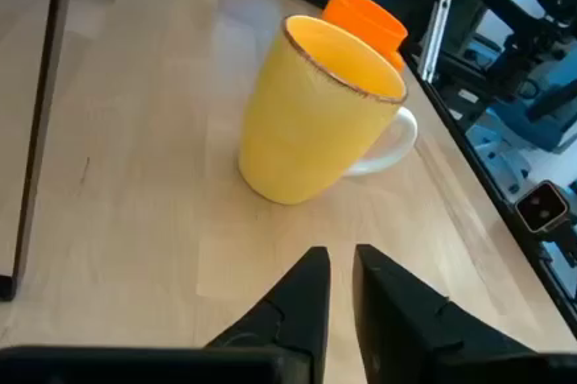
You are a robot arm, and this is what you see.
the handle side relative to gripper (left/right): right
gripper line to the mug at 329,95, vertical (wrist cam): 0.024 m up
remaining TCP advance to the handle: 0.202 m
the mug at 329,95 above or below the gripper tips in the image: above
